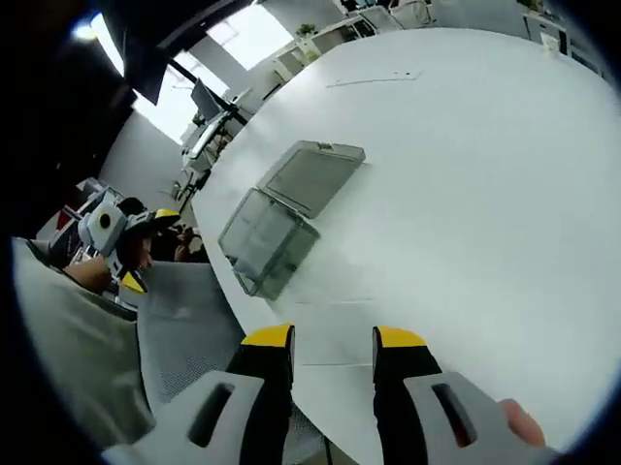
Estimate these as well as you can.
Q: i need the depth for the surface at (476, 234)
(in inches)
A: 6.3 in
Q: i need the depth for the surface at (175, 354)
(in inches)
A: 8.5 in
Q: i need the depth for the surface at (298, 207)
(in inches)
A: 10.5 in
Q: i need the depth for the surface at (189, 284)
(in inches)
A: 13.8 in
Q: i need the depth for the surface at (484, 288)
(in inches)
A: 5.4 in
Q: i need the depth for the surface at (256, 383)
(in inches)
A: 2.1 in
